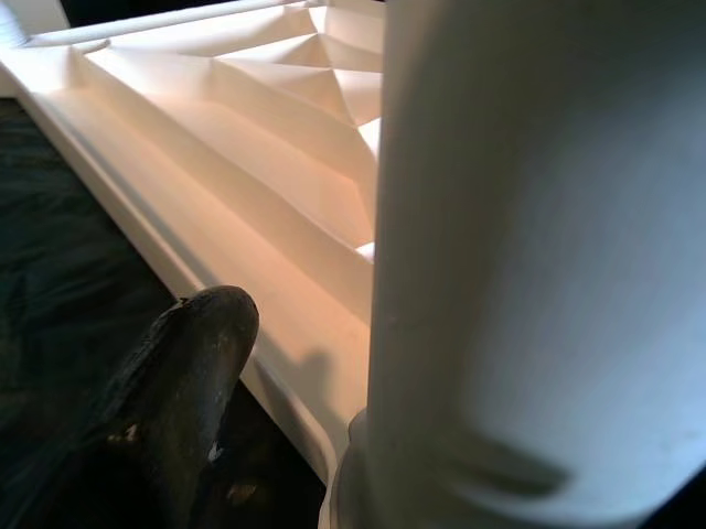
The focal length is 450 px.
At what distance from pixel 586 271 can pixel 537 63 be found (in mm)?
34

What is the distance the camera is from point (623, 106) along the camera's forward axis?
9.1cm

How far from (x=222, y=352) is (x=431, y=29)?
0.066 metres

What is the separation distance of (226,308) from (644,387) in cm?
7.0

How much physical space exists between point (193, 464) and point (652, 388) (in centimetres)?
6.7

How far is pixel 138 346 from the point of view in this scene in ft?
0.241

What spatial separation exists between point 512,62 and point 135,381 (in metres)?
0.070

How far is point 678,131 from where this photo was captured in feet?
0.284

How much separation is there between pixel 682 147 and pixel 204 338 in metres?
0.098

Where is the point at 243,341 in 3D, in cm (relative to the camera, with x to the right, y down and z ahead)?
(-2.3, 1.8, 9.4)

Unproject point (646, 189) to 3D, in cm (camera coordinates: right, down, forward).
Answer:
(6.0, -1.4, 8.9)

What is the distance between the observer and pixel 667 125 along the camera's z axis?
0.087m

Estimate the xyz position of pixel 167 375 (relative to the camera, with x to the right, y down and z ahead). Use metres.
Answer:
(-0.028, 0.018, 0.067)

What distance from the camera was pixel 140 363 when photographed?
66mm

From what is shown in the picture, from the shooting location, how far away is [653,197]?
0.089 m

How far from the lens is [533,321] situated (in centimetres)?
6.8

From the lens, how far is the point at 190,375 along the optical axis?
7.2 cm

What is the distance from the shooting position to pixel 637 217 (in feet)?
0.302
